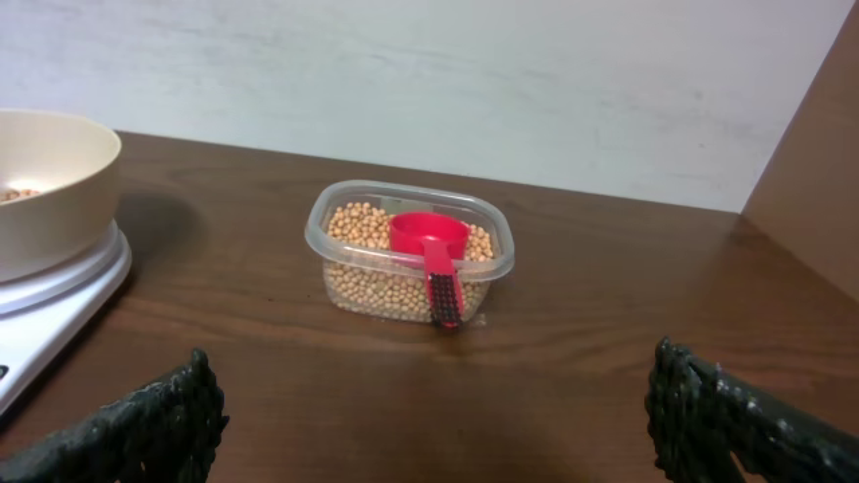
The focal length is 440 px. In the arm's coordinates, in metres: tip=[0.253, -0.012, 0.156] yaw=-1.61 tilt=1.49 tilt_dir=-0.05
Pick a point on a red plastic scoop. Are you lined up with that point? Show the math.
Red plastic scoop: at (443, 248)
Going straight down, the gripper lands: below the image
Offset right in the image ≈ 0.023 m
Offset up in the image ≈ 0.201 m
Image right, in the arm's axes = (cos(yaw), sin(yaw)) = (cos(-1.61), sin(-1.61)) = (-0.039, -0.999)
Image up, in the arm's axes = (-sin(yaw), cos(yaw)) = (0.999, -0.039)
Move = offset right × image right + offset up × image up = 0.023 × (-0.039, -0.999) + 0.201 × (0.999, -0.039) = (0.200, -0.031) m
New position = tip + move = (0.253, -0.012) + (0.200, -0.031) = (0.453, -0.043) m
Distance to move = √(0.200² + (-0.031)²) = 0.202 m
Lined up (within 0.02 m)? 0.202 ≥ 0.02, so no
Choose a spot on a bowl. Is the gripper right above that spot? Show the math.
Bowl: at (61, 148)
Going straight down, the gripper lands: below the image
Offset right in the image ≈ -0.279 m
Offset up in the image ≈ 0.261 m
Image right, in the arm's axes = (cos(yaw), sin(yaw)) = (cos(-1.61), sin(-1.61)) = (-0.039, -0.999)
Image up, in the arm's axes = (-sin(yaw), cos(yaw)) = (0.999, -0.039)
Move = offset right × image right + offset up × image up = -0.279 × (-0.039, -0.999) + 0.261 × (0.999, -0.039) = (0.272, 0.269) m
New position = tip + move = (0.253, -0.012) + (0.272, 0.269) = (0.525, 0.257) m
Distance to move = √(0.272² + 0.269²) = 0.383 m
Lined up (within 0.02 m)? 0.383 ≥ 0.02, so no
